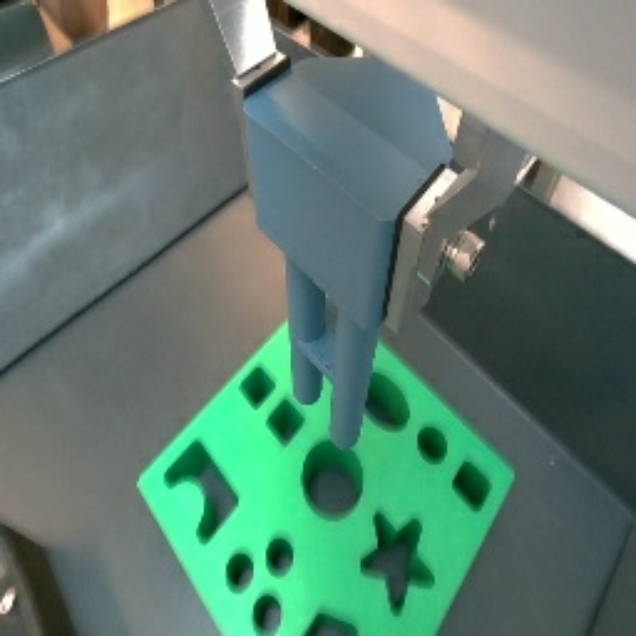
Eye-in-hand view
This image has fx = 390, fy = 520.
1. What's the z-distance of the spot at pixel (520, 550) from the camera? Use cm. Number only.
35.1
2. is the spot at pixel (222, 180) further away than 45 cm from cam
Yes
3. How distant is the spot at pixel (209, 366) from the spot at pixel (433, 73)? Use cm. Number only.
40.0
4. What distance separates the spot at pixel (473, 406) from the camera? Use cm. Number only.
41.6
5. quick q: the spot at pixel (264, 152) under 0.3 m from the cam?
Yes
